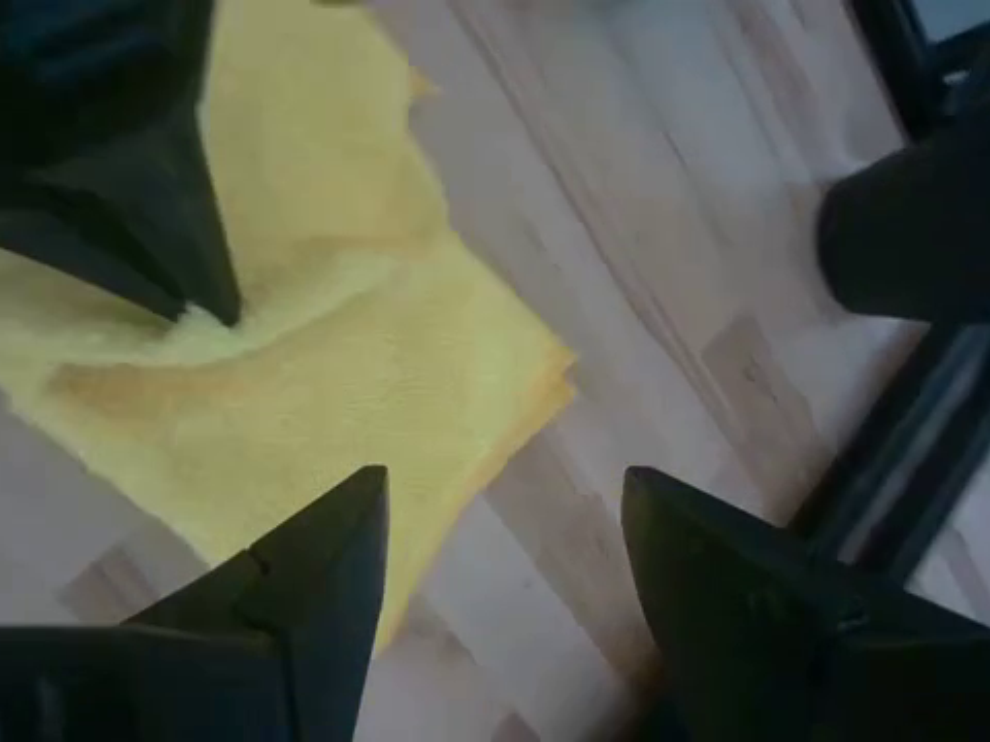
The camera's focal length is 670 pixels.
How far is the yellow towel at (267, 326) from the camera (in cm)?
24.1
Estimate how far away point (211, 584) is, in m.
0.066
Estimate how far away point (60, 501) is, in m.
0.205
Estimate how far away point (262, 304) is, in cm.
22.9
